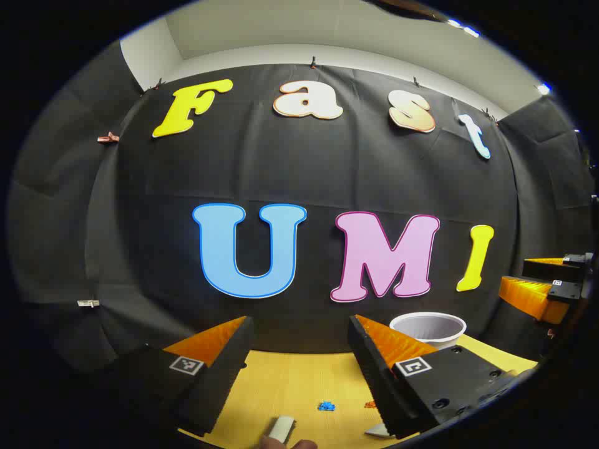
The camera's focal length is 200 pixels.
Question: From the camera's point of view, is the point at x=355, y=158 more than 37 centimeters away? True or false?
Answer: true

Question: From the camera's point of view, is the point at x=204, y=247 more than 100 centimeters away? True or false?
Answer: false

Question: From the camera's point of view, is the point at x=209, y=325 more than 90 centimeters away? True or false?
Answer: false

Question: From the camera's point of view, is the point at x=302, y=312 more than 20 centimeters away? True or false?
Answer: true

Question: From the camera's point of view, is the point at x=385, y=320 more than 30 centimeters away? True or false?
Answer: true

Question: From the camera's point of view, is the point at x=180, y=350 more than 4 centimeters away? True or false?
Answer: true

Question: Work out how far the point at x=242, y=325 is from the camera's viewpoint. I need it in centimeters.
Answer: roughly 12.3 centimeters

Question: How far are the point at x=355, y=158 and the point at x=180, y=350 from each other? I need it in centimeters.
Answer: roughly 55.1 centimeters

